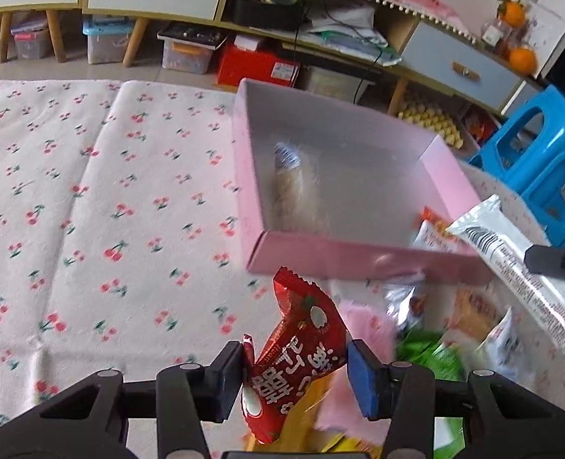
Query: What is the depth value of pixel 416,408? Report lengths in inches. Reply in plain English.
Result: Pixel 416,408 sits 2.9 in from the camera.
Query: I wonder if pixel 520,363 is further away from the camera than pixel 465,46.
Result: no
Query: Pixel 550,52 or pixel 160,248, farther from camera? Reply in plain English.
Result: Of pixel 550,52 and pixel 160,248, the more remote from the camera is pixel 550,52.
